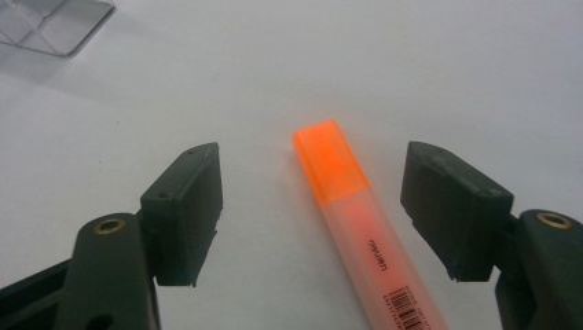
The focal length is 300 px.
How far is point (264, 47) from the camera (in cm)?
19.7
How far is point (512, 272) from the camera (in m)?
0.064
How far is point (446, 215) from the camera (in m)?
0.080
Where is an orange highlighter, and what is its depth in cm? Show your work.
Location: (358, 222)
Endpoints: (337, 248), (388, 221)
Apparent size = sqrt((388 - 337)^2 + (248 - 221)^2) = 58 px
Real size: about 2.4 cm
Distance = focal length * real size / apparent size = 300 * 2.4 / 58 = 12.4 cm
